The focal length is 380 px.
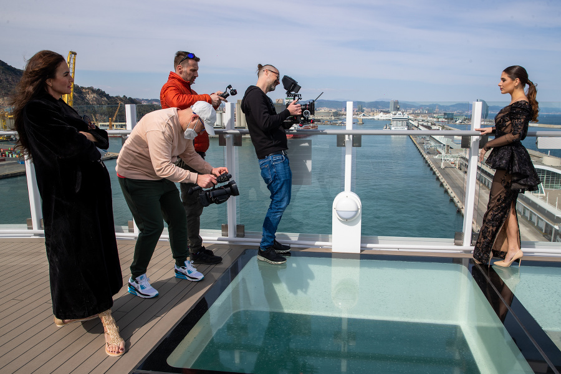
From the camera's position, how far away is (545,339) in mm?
2008

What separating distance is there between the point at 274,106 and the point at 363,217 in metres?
1.31

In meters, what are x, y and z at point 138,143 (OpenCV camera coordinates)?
(-0.90, -0.27, 2.38)

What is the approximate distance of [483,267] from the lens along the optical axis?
119 inches

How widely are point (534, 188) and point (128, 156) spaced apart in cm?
300

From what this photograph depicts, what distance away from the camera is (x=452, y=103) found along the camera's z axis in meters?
3.58

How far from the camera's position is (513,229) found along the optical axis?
3039mm

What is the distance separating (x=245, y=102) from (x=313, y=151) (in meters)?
0.85

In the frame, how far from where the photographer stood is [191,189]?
7.85 ft

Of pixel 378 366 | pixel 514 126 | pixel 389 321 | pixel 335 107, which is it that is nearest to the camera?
pixel 378 366

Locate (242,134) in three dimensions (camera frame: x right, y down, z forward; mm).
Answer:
(-349, -481, 3473)

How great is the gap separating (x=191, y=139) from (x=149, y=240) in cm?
75

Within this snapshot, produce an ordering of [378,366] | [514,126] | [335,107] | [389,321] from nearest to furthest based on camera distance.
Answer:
[378,366] → [389,321] → [514,126] → [335,107]

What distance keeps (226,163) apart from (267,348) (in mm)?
2001

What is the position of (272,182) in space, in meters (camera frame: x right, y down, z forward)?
(-0.07, -0.04, 3.09)

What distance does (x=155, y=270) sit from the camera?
3076 millimetres

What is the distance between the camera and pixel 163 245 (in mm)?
3648

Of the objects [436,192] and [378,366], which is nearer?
[378,366]

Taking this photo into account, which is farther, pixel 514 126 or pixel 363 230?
pixel 363 230

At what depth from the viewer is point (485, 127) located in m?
3.20

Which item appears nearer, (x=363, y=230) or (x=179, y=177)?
(x=179, y=177)

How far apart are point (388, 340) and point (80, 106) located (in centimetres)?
330

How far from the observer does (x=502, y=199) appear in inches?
117
